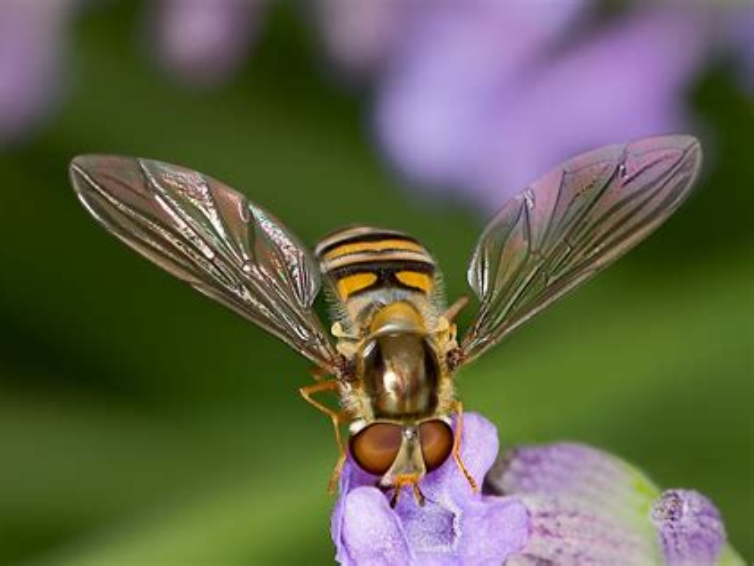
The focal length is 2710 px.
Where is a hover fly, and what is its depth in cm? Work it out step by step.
Pixel: (393, 282)
Edge pixels: (113, 233), (677, 206)
Size in pixels = √((677 − 113)² + (233 − 206)²) = 565 px
Real size ≈ 1.6 cm
Depth = focal length × real size / size in pixels = 2710 × 1.6 / 565 = 7.7 cm
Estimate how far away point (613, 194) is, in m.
0.079
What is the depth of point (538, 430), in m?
0.102
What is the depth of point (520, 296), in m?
0.080
